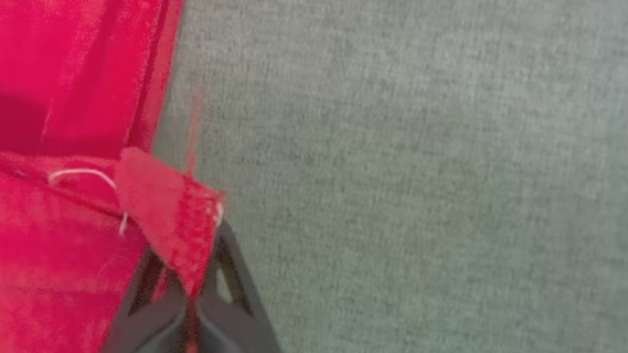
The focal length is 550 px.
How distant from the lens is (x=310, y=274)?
13.8cm

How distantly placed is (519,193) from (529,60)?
0.03 meters

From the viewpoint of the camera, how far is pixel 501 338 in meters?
0.14

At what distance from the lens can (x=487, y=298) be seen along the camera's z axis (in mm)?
141

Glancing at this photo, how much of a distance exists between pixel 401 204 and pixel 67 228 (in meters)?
0.08

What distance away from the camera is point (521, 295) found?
142mm

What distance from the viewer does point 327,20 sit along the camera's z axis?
134 millimetres

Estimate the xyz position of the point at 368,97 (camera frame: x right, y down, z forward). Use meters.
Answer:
(0.012, -0.019, 0.136)

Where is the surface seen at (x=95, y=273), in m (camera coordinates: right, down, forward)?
(-0.052, 0.024, 0.124)

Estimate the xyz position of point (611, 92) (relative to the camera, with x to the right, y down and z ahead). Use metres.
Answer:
(0.067, -0.020, 0.142)

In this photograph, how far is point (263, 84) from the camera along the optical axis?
0.438ft

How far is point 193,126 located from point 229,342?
0.234 feet

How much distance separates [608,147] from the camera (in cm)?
14.2

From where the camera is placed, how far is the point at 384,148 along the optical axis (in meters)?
0.14

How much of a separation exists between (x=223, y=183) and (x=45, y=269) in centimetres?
4.8

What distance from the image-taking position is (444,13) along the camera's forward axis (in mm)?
137

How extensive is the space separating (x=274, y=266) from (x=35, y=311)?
61 millimetres

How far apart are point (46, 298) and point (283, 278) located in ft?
0.19
